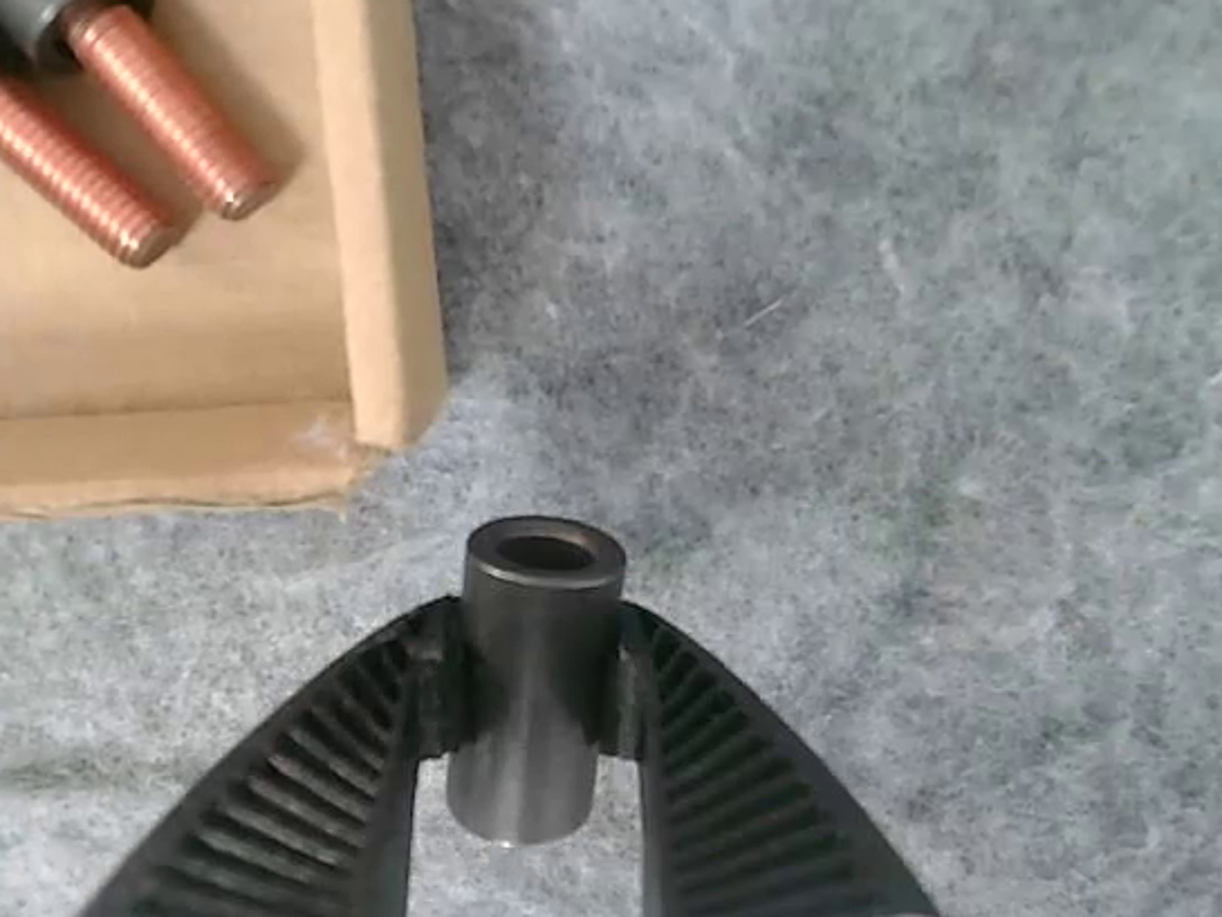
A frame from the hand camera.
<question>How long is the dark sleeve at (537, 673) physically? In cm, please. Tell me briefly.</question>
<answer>From one end to the other, the dark sleeve at (537, 673) is roughly 4.0 centimetres.</answer>
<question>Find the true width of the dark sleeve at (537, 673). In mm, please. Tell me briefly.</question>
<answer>A gripper closing on the dark sleeve at (537, 673) needs an opening of about 17 millimetres.</answer>
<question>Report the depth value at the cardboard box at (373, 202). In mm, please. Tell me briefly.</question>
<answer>Along the camera's viewing axis, the cardboard box at (373, 202) is 108 millimetres out.</answer>
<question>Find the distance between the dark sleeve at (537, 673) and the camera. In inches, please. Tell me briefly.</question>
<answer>The dark sleeve at (537, 673) is at a depth of 4.6 inches.</answer>
